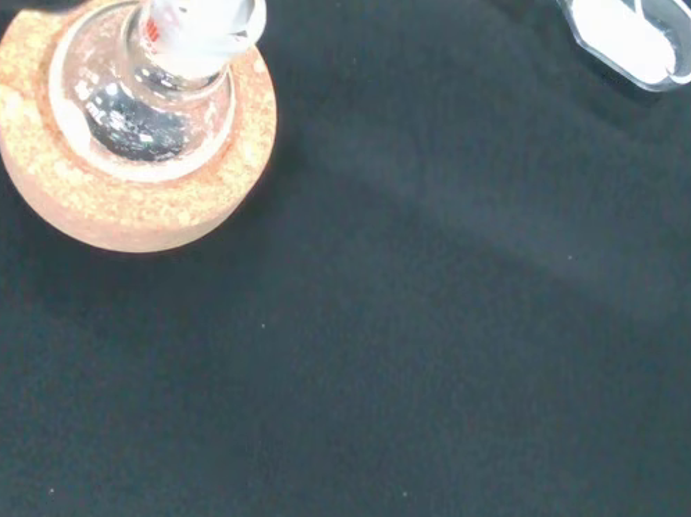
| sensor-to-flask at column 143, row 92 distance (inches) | 9 |
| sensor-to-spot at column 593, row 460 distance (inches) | 12 |
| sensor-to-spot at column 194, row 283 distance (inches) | 11 |
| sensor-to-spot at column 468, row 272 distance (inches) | 12 |
